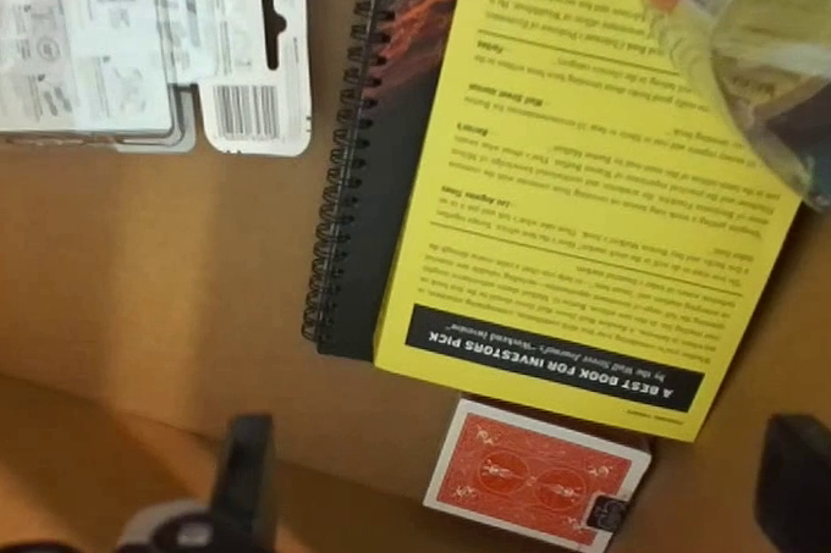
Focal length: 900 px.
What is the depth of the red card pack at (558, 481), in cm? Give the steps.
Real span: about 9.3 cm
Edges: (441, 445), (630, 503)
Span in pixels = sqrt((630 - 441)^2 + (503 - 445)^2) = 198 px
Depth = focal length * real span / span in pixels = 900 * 9.3 / 198 = 42.3 cm
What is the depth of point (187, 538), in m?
0.113
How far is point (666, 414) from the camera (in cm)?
37.0
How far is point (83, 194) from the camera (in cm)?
40.8
